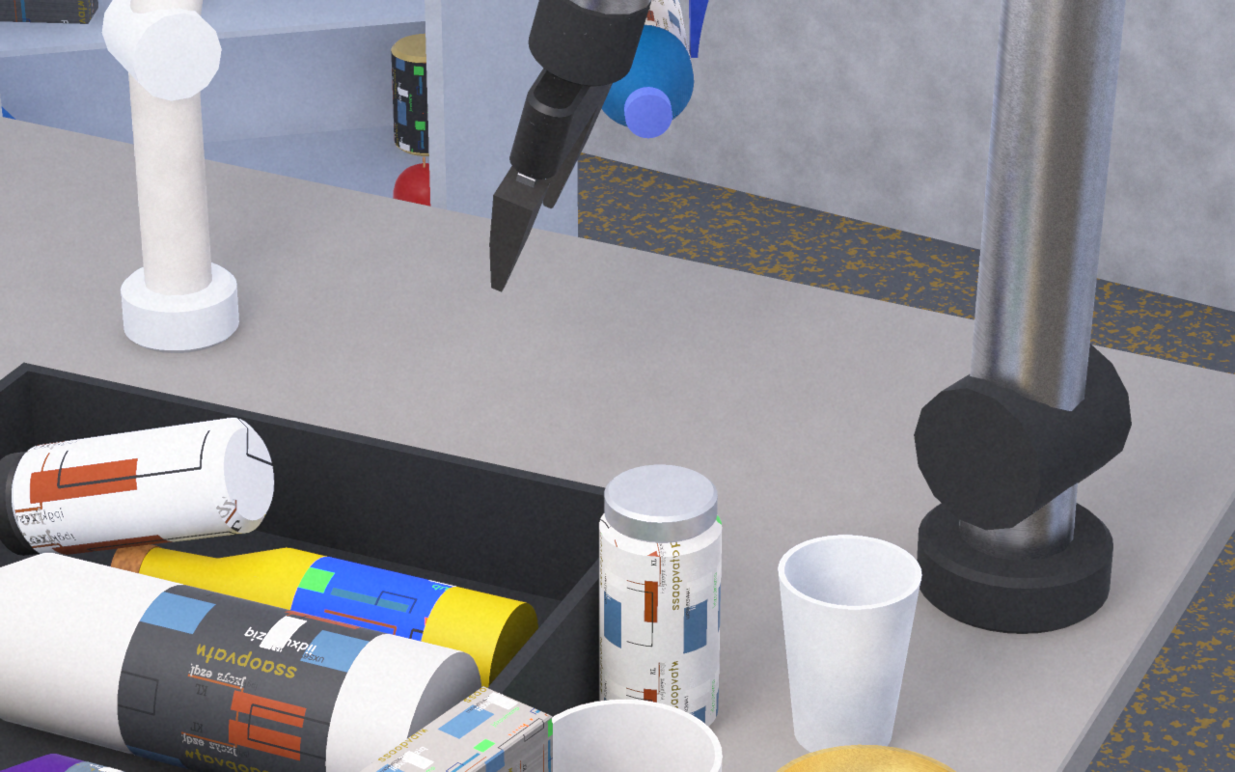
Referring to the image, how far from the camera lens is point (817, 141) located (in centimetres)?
419.6

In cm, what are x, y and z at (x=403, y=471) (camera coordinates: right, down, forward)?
(-11.7, 4.7, 169.3)

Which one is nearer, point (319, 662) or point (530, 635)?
point (319, 662)

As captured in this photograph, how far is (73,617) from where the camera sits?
152.0 cm

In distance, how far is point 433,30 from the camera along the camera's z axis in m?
2.514

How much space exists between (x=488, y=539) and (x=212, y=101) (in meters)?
1.603

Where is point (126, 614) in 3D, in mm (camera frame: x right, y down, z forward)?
(-240, 112, 1515)

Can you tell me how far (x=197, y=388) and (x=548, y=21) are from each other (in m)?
0.350

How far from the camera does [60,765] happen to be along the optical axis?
1.435 m

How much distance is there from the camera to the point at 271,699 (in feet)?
4.838

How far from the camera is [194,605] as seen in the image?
1.516m

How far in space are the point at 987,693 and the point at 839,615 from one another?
144 millimetres

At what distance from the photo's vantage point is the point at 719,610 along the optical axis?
1.555 m

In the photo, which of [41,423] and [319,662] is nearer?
[319,662]

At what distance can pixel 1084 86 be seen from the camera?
1535 millimetres

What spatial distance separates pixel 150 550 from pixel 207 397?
269 millimetres

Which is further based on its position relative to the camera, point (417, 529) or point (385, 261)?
point (385, 261)

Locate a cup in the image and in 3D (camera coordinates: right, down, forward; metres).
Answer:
[846, 637], at (0.112, 0.123, 1.514)
